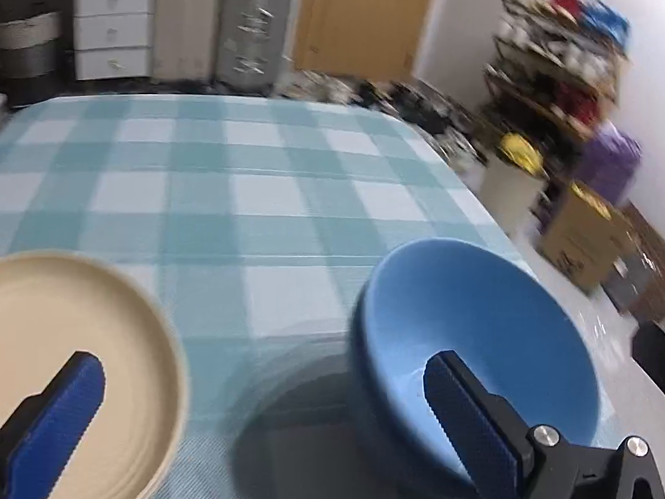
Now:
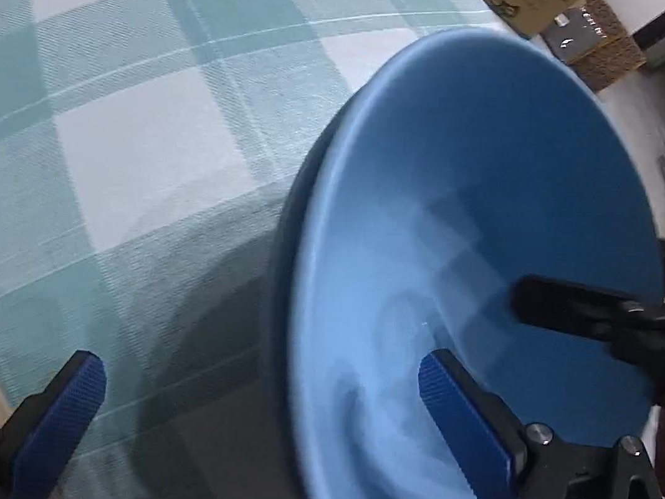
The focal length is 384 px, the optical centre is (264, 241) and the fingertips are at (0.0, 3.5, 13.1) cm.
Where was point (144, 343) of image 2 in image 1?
[265, 386]
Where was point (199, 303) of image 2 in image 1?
[305, 375]
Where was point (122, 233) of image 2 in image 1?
[269, 331]
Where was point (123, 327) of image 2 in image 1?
[256, 375]
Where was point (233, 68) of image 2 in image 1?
[345, 272]
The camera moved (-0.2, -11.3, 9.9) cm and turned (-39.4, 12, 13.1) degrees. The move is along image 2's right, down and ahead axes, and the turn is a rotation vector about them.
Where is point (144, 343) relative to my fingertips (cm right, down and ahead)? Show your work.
In image 1: (265, 386)
Lens distortion: small
With the camera's turn undone = (265, 386) rotated by (39.4, -12, -13.1) degrees = (183, 118)
Disparity in y = 118 - 343 = -225 px
Pixels from centre = 118 - 241 = -123 px
Depth = (focal length × move down - pixels from centre × move ahead) / disparity = (384 × (-11.3) - (-123) × 9.9) / (-225) = (-4339.2 - (-1217.7)) / (-225) = -3121.5 / (-225) = 13.9 cm
Right of the camera ≈ -4.6 cm
Down from the camera ≈ 3.9 cm
From the fingertips = (right, down, depth) - fingertips = (-4.6, 3.9, 13.9) - (0.0, 3.5, 13.1) = (-4.6, 0.4, 0.8) cm
Between the fingers? maybe
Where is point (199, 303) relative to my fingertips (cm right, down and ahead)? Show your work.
In image 1: (305, 375)
Lens distortion: small
With the camera's turn undone = (305, 375) rotated by (39.4, -12, -13.1) degrees = (220, 98)
Disparity in y = 98 - 303 = -205 px
Pixels from centre = 98 - 241 = -143 px
Depth = (focal length × move down - pixels from centre × move ahead) / disparity = (384 × (-11.3) - (-143) × 9.9) / (-205) = (-4339.2 - (-1415.7)) / (-205) = -2923.5 / (-205) = 14.3 cm
Right of the camera = (x - centre x) × depth / focal length = (199 - 264) × 14.3 / 384 = -2.4 cm
Down from the camera = (y - centre y) × depth / focal length = (303 - 241) × 14.3 / 384 = 2.3 cm
From the fingertips = (right, down, depth) - fingertips = (-2.4, 2.3, 14.3) - (0.0, 3.5, 13.1) = (-2.4, -1.2, 1.2) cm
Between the fingers? maybe
